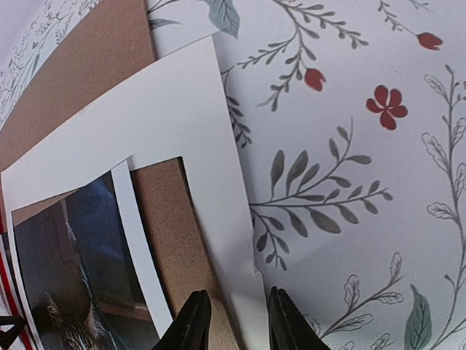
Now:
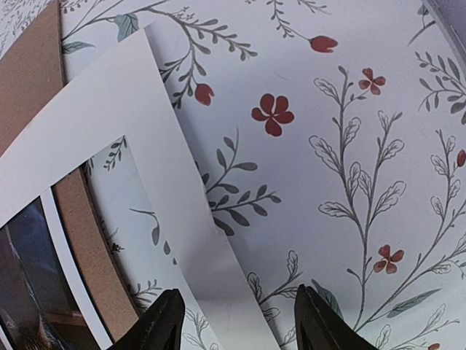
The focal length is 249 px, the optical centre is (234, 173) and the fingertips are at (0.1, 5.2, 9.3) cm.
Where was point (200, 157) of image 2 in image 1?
[311, 146]
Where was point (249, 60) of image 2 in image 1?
[360, 49]
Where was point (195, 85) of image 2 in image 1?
[304, 69]
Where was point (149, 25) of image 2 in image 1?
[247, 4]
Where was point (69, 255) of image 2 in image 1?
[143, 240]
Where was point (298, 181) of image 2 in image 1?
[410, 178]
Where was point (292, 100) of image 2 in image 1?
[405, 95]
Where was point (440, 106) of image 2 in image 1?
out of view
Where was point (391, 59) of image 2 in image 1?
out of view
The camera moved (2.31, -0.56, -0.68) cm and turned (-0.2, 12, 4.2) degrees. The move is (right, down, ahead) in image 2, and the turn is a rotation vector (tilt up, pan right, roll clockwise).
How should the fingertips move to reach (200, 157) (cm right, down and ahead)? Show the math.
Same point in image 1: (311, 146)
Lens distortion: small
With the camera's turn undone = (311, 146) rotated by (0.2, -12, -4.2) degrees = (255, 143)
Disparity in x = 255 − 200 = 55 px
Pixels from centre = 255 − 234 = 21 px
Depth = (focal length × move right − pixels from centre × move ahead) / disparity = (249 × 2.31 − 21 × (-0.68)) / 55 = (575.19 − (-14.28)) / 55 = 589.47 / 55 = 10.7 cm
Right of the camera = (x − centre x) × depth / focal length = (200 − 234) × 10.7 / 249 = -1.5 cm
Down from the camera = (y − centre y) × depth / focal length = (157 − 173) × 10.7 / 249 = -0.7 cm
Offset = (right, down, depth) − fingertips = (-1.5, -0.7, 10.7) − (0.1, 5.2, 9.3) = (-1.6, -5.9, 1.4) cm
Would the fingertips close on that exact spot? no
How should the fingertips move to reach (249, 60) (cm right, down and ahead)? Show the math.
Same point in image 1: (360, 49)
Lens distortion: too large to triangulate
Estimated depth ≈ 10.0 cm
Right of the camera ≈ 0.6 cm
Down from the camera ≈ -4.9 cm
Offset = (right, down, depth) − fingertips = (0.6, -4.9, 10.0) − (0.1, 5.2, 9.3) = (0.5, -10.1, 0.7) cm
Would the fingertips close on that exact spot? no
